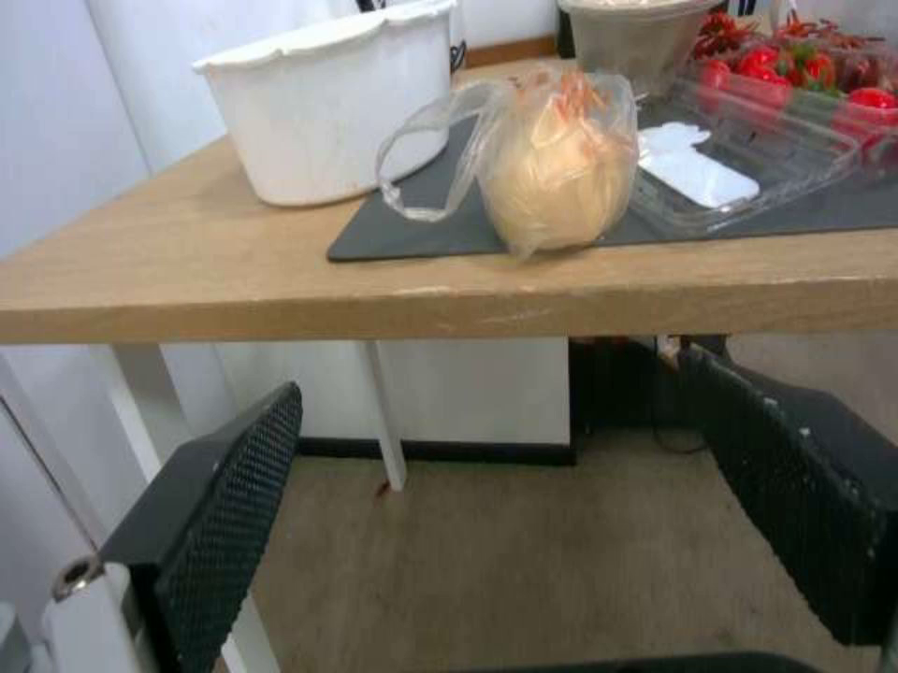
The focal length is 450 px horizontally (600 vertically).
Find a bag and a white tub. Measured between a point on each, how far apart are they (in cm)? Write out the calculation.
Bag: at (550, 155), depth ~ 22.2 cm
White tub: at (310, 99), depth ~ 32.6 cm
Difference across the image ~ 16.3 cm
Depth difference = 32.6 - 22.2 = 10.4 cm
Straight-line distance = sqrt(difference across the image**2 + depth difference**2) = sqrt(16.3**2 + 10.4**2) = 19.3 cm
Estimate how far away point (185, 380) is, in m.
1.072
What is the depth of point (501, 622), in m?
0.843
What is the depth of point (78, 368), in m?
0.814
